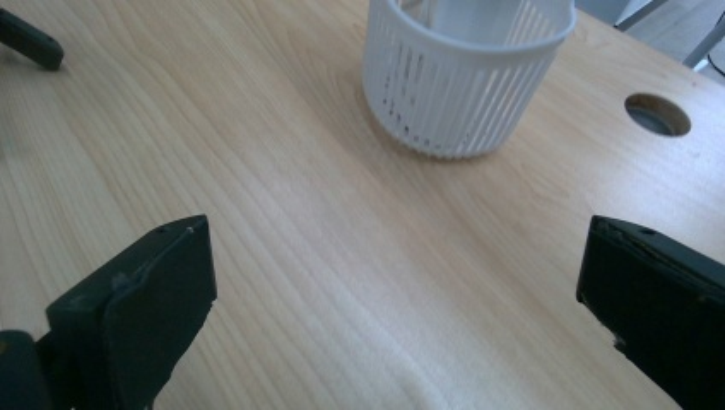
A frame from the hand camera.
[INFO] viewer distance to the point at 204,356: 17.6 centimetres
[INFO] distant one of the point at 720,185, the point at 498,308: the point at 720,185
[INFO] the point at 286,289 / the point at 676,117 distance: 32.5 centimetres
[INFO] foreground pick, the point at 248,274 vs the point at 91,65: the point at 248,274
